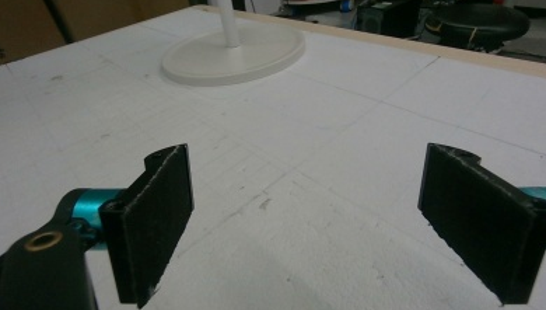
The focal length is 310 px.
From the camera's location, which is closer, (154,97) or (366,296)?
(366,296)

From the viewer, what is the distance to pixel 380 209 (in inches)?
7.65

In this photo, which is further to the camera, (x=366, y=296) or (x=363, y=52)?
(x=363, y=52)

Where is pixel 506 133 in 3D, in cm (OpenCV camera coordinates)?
(18.2, -1.6, 23.5)

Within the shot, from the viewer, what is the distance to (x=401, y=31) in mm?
1542

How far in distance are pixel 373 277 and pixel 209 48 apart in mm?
392

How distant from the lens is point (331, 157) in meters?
0.239

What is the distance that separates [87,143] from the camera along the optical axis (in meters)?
0.302

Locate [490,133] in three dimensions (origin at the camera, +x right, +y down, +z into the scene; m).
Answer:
(0.171, -0.017, 0.237)

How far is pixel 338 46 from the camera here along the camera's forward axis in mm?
418

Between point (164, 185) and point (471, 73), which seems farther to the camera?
point (471, 73)

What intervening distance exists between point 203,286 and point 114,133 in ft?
0.689

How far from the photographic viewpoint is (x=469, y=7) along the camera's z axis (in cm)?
108.8

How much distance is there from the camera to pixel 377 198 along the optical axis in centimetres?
20.2

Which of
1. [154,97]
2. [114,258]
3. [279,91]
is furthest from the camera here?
[154,97]

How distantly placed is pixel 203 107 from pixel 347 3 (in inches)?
89.75

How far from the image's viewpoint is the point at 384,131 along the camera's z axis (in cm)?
25.7

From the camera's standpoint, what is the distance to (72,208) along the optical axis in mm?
72

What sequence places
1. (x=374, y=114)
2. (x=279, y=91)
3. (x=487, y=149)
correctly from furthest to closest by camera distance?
(x=279, y=91) > (x=374, y=114) > (x=487, y=149)

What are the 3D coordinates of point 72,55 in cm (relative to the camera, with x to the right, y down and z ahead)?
(-36.9, -18.3, 55.3)

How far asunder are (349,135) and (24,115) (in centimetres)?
39.1

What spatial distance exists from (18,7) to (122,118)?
1.298 m

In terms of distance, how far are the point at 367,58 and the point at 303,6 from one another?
215.7 cm
